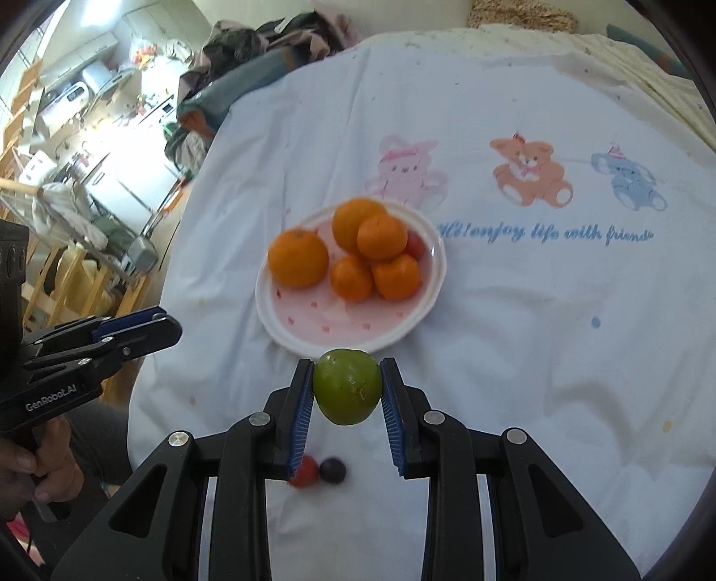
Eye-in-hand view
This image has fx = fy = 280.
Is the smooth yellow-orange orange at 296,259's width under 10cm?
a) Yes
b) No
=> a
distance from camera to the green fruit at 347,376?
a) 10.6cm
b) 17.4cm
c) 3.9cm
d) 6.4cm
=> a
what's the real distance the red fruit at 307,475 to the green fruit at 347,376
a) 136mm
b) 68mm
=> a
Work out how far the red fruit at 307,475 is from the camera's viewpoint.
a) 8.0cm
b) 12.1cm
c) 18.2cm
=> c
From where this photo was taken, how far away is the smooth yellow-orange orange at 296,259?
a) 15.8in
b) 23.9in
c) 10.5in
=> c
